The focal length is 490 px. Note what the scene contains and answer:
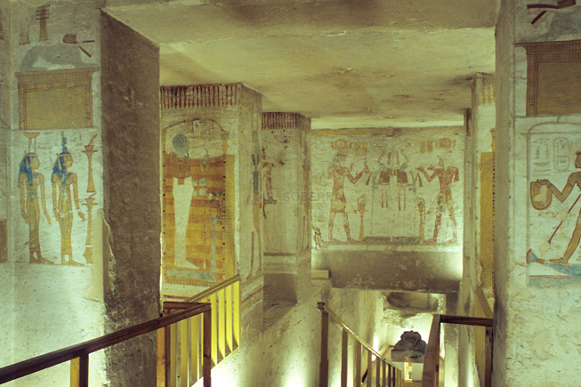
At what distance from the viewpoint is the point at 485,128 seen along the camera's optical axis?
18.6ft

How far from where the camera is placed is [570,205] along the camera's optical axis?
2.53m

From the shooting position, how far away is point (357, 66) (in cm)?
514

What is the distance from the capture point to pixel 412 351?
14.8 m

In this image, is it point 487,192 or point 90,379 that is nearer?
point 90,379

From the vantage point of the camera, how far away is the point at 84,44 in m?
3.17

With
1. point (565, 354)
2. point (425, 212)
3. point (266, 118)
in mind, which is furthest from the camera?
point (425, 212)

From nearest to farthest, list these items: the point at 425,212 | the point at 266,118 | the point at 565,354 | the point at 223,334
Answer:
the point at 565,354
the point at 223,334
the point at 266,118
the point at 425,212

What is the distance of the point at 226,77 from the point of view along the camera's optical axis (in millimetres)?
5781

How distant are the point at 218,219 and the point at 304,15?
3481mm

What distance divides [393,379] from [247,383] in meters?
3.01

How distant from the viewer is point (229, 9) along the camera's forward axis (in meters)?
3.08

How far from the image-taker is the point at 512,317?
260cm

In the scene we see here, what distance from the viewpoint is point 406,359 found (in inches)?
565

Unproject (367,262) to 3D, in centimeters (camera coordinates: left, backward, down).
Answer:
(-164, -1056, 147)

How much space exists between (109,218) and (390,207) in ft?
26.4

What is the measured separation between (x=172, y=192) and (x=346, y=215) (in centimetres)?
519

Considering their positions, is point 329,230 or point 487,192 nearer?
point 487,192

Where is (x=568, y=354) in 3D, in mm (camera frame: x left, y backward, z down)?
(-1434, -2530, 832)

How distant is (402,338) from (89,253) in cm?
1408

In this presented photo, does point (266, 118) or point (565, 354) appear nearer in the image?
point (565, 354)

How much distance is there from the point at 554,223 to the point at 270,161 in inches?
238

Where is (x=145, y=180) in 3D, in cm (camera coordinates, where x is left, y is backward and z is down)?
(103, -353, -9)
